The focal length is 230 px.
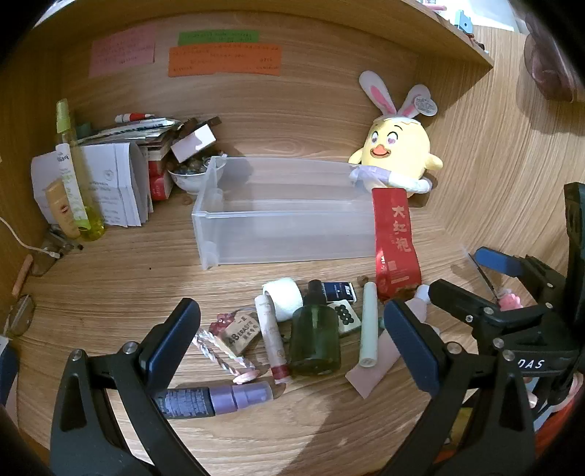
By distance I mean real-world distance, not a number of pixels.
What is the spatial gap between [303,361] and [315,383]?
4.3 centimetres

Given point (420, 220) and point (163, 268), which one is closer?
point (163, 268)

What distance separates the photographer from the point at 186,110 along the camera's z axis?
34.2cm

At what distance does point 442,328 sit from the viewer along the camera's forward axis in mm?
204

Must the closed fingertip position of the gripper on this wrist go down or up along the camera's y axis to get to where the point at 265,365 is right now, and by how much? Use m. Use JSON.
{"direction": "down", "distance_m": 0.075}

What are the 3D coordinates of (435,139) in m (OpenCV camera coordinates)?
(0.302, -0.206, 0.369)

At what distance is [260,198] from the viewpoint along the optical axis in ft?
1.241

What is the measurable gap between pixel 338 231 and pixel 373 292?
0.257ft

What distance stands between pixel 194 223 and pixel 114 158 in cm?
17.4

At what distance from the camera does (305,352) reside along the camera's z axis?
14.4 centimetres

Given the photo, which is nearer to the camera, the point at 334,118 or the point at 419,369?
the point at 419,369

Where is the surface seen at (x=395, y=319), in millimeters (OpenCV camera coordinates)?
(49, 39, 93)

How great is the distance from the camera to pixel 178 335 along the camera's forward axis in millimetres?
80

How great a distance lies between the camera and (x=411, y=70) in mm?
356

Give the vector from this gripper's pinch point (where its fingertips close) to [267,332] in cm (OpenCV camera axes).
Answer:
(-2.0, 4.3, 4.1)

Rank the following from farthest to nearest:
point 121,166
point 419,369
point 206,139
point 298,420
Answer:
point 206,139 → point 121,166 → point 298,420 → point 419,369

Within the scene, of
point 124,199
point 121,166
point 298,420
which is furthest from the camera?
point 124,199

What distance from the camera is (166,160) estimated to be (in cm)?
32.6

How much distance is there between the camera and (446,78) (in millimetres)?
286

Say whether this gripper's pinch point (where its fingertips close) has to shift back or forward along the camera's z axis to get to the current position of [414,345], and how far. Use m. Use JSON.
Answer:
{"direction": "back", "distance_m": 0.057}

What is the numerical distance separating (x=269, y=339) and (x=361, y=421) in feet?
0.358

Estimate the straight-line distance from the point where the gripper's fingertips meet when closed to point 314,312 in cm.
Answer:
4.9

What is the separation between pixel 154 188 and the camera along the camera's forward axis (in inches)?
12.50

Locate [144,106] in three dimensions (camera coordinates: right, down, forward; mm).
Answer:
(-283, -250, 308)

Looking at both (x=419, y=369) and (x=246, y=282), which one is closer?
(x=419, y=369)

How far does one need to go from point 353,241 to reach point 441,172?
0.946 feet

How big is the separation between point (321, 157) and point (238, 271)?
13.16 inches
